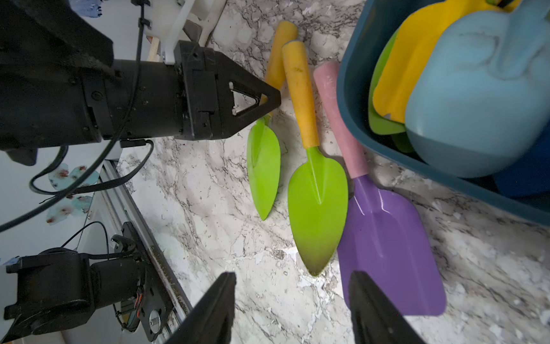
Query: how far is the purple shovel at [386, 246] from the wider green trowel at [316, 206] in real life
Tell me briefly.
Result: Looks like 7.0 cm.
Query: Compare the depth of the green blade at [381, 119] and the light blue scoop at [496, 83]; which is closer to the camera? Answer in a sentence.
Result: The light blue scoop is closer to the camera.
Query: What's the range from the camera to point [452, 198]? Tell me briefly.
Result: About 15.6 cm from the camera.
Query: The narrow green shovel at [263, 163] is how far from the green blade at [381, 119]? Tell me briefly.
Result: Roughly 12.8 cm.
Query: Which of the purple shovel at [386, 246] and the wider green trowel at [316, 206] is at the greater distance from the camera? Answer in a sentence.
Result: The farther one is the wider green trowel.
